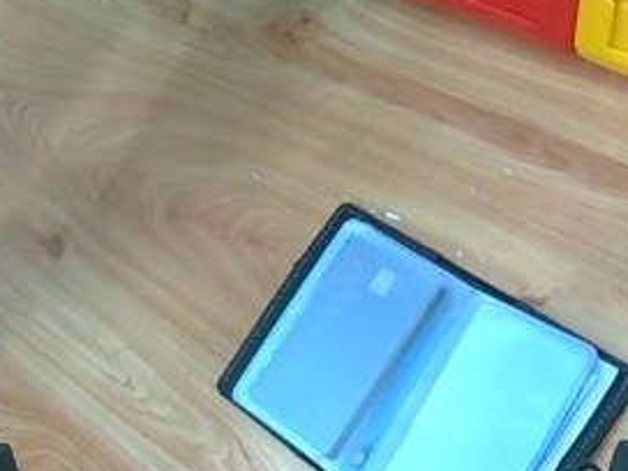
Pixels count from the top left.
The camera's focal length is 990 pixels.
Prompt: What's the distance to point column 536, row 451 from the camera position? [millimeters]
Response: 365 mm

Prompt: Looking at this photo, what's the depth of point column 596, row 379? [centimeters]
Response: 36.6 cm

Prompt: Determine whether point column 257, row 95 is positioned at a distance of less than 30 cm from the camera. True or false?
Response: false

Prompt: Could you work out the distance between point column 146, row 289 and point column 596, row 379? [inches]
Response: 9.1 in

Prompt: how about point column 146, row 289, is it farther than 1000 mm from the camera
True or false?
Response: false

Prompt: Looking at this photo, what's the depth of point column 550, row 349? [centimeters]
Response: 37.7 cm

